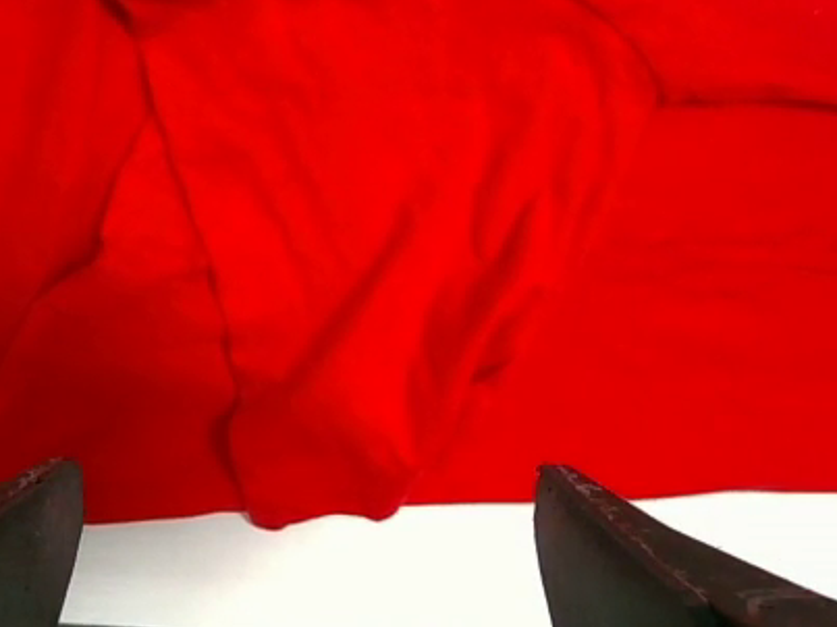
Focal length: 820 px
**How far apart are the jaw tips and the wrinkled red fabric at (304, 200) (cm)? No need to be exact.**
15

